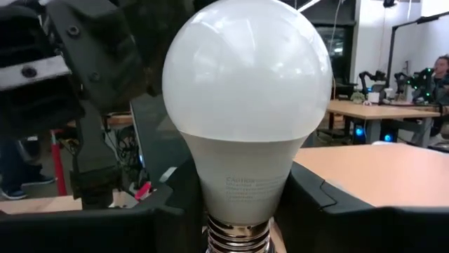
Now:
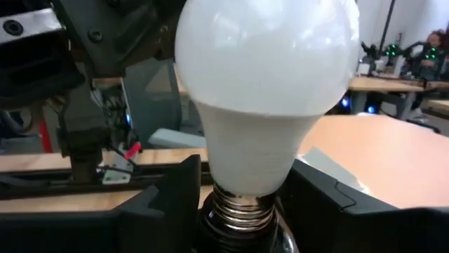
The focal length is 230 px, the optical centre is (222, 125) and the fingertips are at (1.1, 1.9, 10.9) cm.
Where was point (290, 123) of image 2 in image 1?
[274, 148]
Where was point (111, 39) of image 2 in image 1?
[108, 78]
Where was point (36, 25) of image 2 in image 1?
[48, 69]
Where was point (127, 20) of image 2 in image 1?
[121, 63]
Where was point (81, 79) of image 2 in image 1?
[82, 113]
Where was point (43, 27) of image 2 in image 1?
[53, 70]
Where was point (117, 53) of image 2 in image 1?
[113, 91]
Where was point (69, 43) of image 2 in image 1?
[81, 85]
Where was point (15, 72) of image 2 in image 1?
[26, 110]
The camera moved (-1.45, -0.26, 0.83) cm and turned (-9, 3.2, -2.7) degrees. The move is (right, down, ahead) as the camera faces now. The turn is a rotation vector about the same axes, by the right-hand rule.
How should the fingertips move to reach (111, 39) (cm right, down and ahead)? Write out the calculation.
Match in image 1: (108, 78)
Lens distortion: small
With the camera's turn undone = (108, 78) rotated by (9, -3.2, 2.7) degrees = (89, 30)
Parallax in x = 89 - 111 = -22 px
Pixels from centre = 89 - 222 = -133 px
Depth = (focal length * move right - pixels from centre * move ahead) / parallax = (230 * (-1.45) - (-133) * 0.83) / (-22) = (-333.5 - (-110.39)) / (-22) = -223.11 / (-22) = 10.1 cm
Right of the camera = (x - centre x) * depth / focal length = (111 - 222) * 10.1 / 230 = -4.9 cm
Down from the camera = (y - centre y) * depth / focal length = (39 - 125) * 10.1 / 230 = -3.8 cm
Offset = (right, down, depth) - fingertips = (-4.9, -3.8, 10.1) - (1.1, 1.9, 10.9) = (-6.0, -5.7, -0.8) cm
Is that point where the fingertips would close? no
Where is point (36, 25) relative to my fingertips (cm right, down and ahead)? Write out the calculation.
Match in image 1: (48, 69)
Lens distortion: small
With the camera's turn undone = (48, 69) rotated by (9, -3.2, 2.7) degrees = (20, 16)
Parallax in x = 20 - 36 = -16 px
Pixels from centre = 20 - 222 = -202 px
Depth = (focal length * move right - pixels from centre * move ahead) / parallax = (230 * (-1.45) - (-202) * 0.83) / (-16) = (-333.5 - (-167.66)) / (-16) = -165.84 / (-16) = 10.4 cm
Right of the camera = (x - centre x) * depth / focal length = (36 - 222) * 10.4 / 230 = -8.4 cm
Down from the camera = (y - centre y) * depth / focal length = (25 - 125) * 10.4 / 230 = -4.5 cm
Offset = (right, down, depth) - fingertips = (-8.4, -4.5, 10.4) - (1.1, 1.9, 10.9) = (-9.5, -6.4, -0.5) cm
Is that point where the fingertips would close? no
